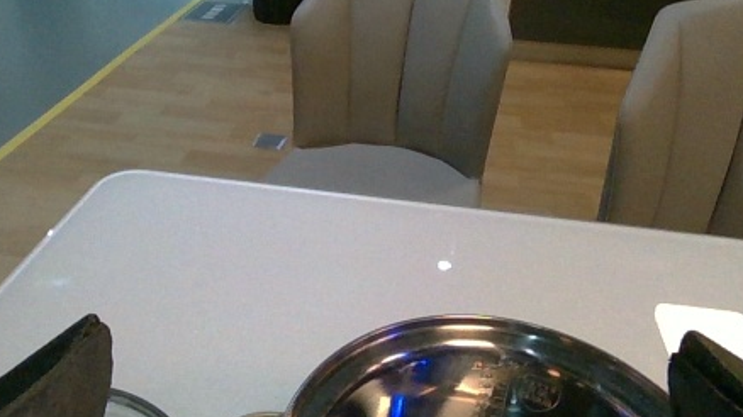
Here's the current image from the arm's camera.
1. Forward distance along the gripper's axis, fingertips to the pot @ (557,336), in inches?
approx. 9.2 inches
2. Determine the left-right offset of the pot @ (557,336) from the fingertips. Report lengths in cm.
right: 13.0 centimetres
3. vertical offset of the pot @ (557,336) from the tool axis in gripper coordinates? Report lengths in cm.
down: 20.2 centimetres
